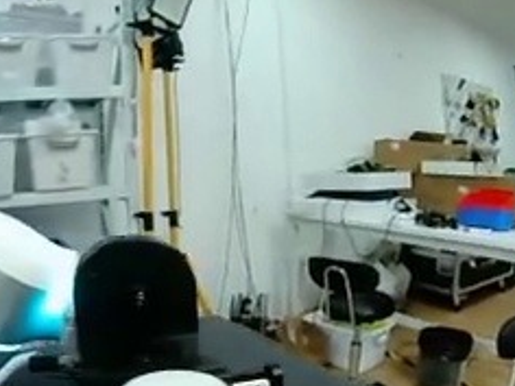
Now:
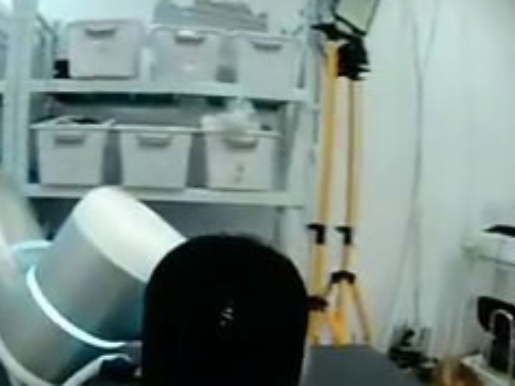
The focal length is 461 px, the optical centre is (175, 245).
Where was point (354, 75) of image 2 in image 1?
[169, 66]
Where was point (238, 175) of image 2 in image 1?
[63, 175]
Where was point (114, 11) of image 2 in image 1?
out of view
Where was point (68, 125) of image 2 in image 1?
out of view
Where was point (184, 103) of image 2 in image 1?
[5, 110]
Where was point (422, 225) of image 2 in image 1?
[244, 200]
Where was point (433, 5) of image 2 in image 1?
out of view
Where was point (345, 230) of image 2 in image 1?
[171, 213]
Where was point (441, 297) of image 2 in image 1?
[272, 263]
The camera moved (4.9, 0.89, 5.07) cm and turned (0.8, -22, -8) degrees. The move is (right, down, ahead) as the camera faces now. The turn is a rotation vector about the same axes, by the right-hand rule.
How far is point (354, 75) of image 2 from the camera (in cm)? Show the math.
Match in image 1: (169, 66)
Lens distortion: too large to triangulate
Depth ≈ 175.8 cm
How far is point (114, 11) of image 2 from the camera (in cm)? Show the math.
Match in image 1: out of view, so can't triangulate
Depth ≈ 207.1 cm
